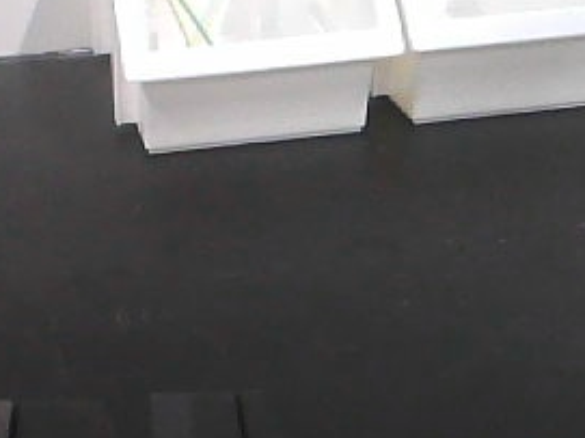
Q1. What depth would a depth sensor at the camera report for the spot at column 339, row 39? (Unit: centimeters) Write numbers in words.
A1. Sixty centimetres

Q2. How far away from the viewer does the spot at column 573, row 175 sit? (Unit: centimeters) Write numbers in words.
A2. Sixty centimetres

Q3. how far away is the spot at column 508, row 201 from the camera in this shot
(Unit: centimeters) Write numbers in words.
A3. Fifty-seven centimetres

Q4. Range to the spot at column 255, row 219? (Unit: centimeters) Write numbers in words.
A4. Fifty-five centimetres

